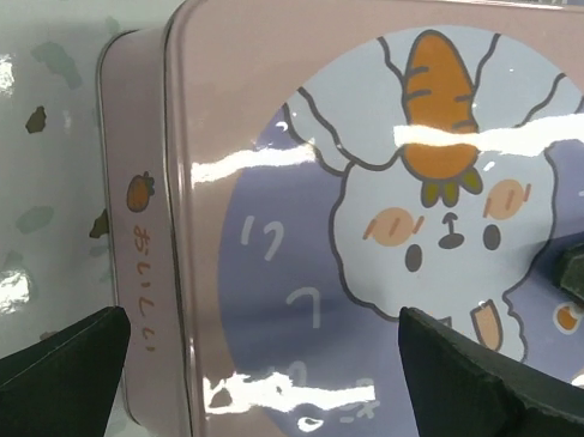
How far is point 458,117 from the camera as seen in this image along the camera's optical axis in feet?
0.515

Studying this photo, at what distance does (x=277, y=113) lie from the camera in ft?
0.451

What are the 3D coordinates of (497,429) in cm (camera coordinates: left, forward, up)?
(-3.6, 8.1, -3.7)

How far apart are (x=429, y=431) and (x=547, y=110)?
0.391ft

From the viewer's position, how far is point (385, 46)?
0.147m

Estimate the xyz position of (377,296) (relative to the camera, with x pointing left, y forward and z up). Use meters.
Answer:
(-0.028, 0.156, -0.026)

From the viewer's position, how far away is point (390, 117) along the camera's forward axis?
0.150 metres

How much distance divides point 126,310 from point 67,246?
3.5 cm

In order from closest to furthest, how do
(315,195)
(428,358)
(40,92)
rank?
1. (428,358)
2. (315,195)
3. (40,92)

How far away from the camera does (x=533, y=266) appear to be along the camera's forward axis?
174mm

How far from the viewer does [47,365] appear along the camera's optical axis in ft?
0.309

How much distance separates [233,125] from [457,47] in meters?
0.080

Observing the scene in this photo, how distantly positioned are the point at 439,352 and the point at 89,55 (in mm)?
161

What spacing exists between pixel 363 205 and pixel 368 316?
0.124ft

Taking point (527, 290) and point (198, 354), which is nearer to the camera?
point (198, 354)

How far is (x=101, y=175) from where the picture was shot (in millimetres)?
188

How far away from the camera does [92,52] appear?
0.179 m

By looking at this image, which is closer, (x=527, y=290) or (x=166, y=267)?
(x=166, y=267)

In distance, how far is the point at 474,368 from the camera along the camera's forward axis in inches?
3.62

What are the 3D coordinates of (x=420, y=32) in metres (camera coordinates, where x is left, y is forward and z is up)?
(-0.041, 0.150, 0.059)

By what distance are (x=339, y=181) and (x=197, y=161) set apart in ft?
0.148

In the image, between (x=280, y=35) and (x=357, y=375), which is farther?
(x=357, y=375)

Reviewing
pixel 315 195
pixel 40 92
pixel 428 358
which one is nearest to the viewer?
pixel 428 358
